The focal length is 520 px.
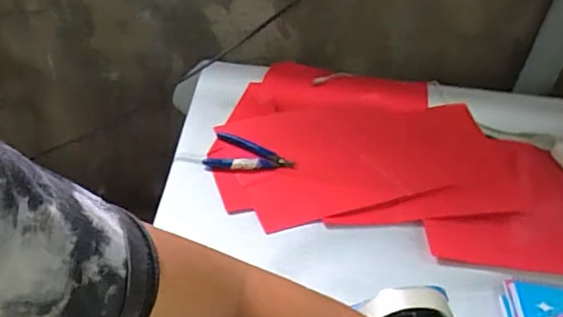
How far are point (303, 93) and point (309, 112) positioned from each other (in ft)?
0.163

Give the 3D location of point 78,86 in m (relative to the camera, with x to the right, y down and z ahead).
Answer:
(-0.432, -0.154, 1.091)

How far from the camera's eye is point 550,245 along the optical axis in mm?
674

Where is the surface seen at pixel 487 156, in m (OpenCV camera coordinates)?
(0.292, -0.003, 0.771)

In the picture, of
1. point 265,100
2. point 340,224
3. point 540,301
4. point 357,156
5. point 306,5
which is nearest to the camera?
point 540,301

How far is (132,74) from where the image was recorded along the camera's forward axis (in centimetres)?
105.1

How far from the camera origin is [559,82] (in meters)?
0.981

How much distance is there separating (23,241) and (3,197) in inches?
0.75

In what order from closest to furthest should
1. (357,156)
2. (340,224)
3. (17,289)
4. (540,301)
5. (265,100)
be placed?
(17,289)
(540,301)
(340,224)
(357,156)
(265,100)

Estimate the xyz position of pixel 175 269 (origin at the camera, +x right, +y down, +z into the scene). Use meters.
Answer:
(-0.056, 0.059, 0.275)

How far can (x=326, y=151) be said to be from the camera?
747 mm

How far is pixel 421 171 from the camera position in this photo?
28.76 inches

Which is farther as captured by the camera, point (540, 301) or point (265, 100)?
point (265, 100)

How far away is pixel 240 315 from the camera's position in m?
0.288

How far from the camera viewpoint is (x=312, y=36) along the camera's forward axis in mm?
1002

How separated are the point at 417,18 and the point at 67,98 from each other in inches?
28.84

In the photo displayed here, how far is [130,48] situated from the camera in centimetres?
99.9

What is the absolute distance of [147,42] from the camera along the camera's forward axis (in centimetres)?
98.4

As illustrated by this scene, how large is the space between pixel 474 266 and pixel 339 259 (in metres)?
0.156

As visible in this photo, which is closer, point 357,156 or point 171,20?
point 357,156

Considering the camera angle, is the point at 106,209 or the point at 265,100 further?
the point at 265,100

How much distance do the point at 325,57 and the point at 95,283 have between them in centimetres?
87.0

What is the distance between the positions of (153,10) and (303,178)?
1.664ft
